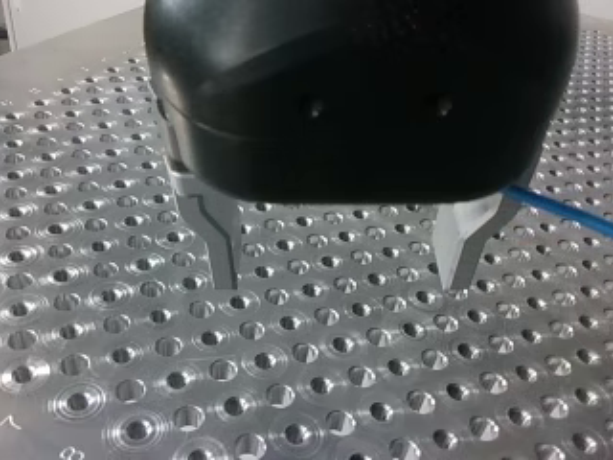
What depth does the camera see the spot at pixel (255, 284) at?
about 21.7 cm
Checking: how far is the spot at pixel (422, 336) from my camera right now?
about 20.9 cm
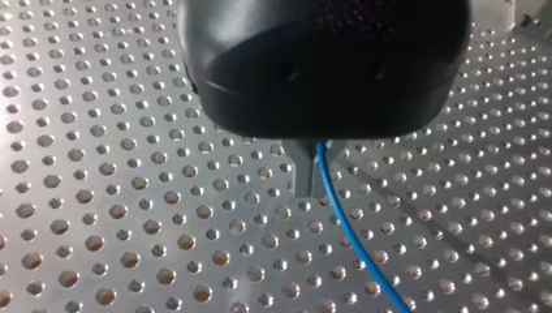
What depth does the camera see the spot at pixel (495, 72) at?
about 34.1 cm
Checking: how far is the spot at pixel (134, 240) from my camera right now?
about 20.6 cm
